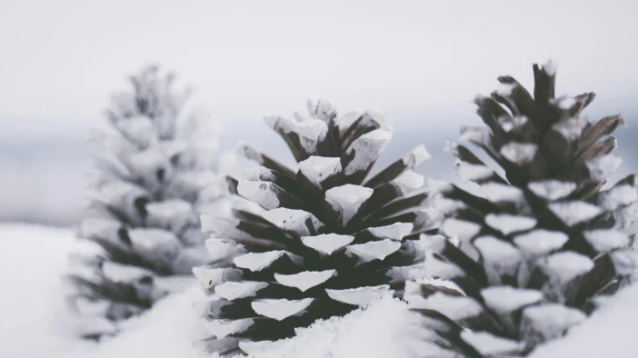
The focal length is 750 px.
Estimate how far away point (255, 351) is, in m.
0.22
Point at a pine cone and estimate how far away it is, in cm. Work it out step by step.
Position in the image: (146, 203)
Edge pixels: (114, 331), (174, 77)
Size in the image = √((174 - 114)² + (331 - 77)²) = 261 px
Actual size ≈ 10.2 cm
Depth = focal length × actual size / size in the image = 750 × 10.2 / 261 = 29.3 cm
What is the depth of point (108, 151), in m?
0.30
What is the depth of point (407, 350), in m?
0.20
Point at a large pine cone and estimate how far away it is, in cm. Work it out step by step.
Position in the image: (314, 229)
Edge pixels: (213, 345), (418, 147)
Size in the image = √((418 - 213)² + (345 - 147)²) = 285 px
Actual size ≈ 8.6 cm
Depth = focal length × actual size / size in the image = 750 × 8.6 / 285 = 22.6 cm
